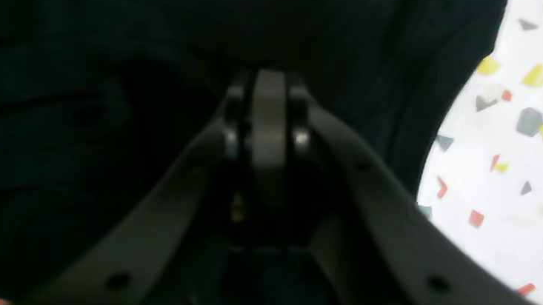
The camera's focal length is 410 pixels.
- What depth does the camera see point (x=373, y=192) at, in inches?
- 3.0 in.
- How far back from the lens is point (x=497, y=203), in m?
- 0.202 m.
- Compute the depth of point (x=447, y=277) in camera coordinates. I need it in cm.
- 5.9 cm.
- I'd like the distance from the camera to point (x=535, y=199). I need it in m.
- 0.200 m.
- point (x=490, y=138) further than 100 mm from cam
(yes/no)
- Yes.
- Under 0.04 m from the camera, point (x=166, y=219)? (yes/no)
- No.
